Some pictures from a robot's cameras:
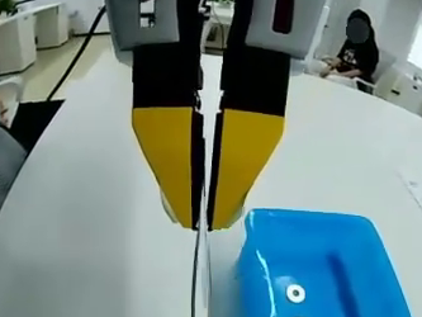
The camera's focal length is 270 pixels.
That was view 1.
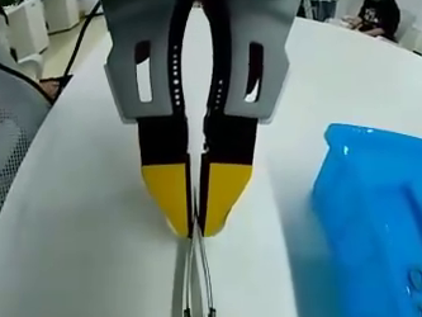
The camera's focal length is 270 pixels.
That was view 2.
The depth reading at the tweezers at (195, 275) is 133 mm.
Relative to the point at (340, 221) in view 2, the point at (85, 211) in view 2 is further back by 25 mm.
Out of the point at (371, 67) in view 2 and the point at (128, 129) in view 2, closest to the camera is the point at (128, 129) in view 2.
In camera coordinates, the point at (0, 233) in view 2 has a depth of 141 mm.
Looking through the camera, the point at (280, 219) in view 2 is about 163 mm away.
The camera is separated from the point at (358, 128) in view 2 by 154 mm.
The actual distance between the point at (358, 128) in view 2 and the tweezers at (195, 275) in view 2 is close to 134 mm.
